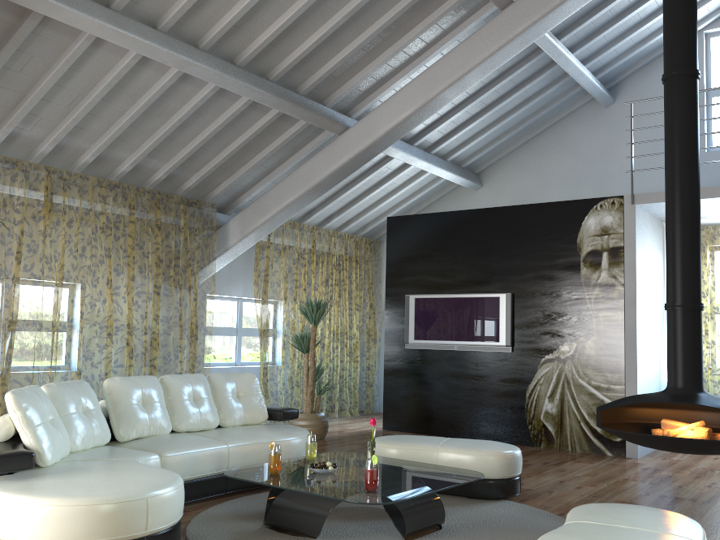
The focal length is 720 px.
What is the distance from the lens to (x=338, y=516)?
4.37 meters

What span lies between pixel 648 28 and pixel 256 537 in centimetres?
724

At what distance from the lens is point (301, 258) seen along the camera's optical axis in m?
15.9

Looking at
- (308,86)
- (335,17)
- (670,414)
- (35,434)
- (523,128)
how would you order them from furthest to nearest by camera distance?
(523,128)
(308,86)
(335,17)
(670,414)
(35,434)

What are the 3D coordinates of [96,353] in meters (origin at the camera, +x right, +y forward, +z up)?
(-4.01, 10.86, -1.27)

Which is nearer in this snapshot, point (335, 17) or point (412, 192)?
point (335, 17)

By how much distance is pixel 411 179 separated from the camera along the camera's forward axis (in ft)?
31.7

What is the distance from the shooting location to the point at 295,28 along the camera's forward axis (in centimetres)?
617

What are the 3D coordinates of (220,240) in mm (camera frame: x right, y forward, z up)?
(-1617, 8306, 338)

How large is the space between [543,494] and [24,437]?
139 inches

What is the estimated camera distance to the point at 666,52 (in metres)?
5.17

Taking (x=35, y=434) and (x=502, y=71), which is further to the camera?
(x=502, y=71)

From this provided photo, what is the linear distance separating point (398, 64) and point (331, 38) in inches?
37.9

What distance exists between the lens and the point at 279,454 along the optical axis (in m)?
4.12

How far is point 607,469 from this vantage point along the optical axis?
6.37 m

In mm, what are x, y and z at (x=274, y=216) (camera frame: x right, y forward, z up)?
(-939, 7911, 589)

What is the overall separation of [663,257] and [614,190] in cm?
122

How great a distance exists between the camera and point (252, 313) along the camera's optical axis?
10010mm

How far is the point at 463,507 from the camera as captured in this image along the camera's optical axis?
4.71 m

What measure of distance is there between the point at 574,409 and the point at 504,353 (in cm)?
94

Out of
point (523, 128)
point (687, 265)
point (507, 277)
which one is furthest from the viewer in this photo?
point (523, 128)

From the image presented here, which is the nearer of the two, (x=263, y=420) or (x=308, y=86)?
(x=263, y=420)

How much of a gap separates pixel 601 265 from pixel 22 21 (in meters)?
5.65
